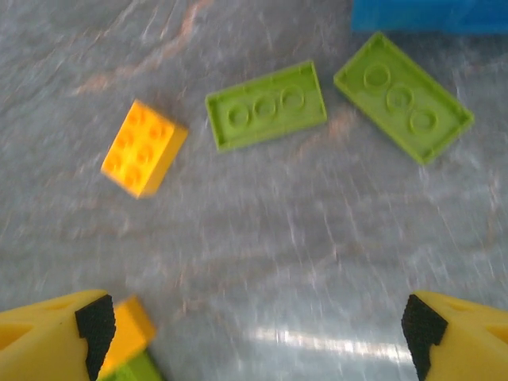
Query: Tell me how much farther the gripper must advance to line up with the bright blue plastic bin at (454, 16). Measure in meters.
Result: around 0.079 m
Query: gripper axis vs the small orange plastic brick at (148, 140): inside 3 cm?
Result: no
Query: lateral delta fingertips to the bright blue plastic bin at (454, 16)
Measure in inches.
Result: right: 3.2 in
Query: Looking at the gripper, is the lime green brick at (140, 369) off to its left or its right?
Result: left
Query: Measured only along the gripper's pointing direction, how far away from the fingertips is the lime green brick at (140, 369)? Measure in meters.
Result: around 0.061 m
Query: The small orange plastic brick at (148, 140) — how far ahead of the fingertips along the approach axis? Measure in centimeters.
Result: around 10.8 cm
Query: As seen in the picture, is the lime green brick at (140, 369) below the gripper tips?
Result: yes
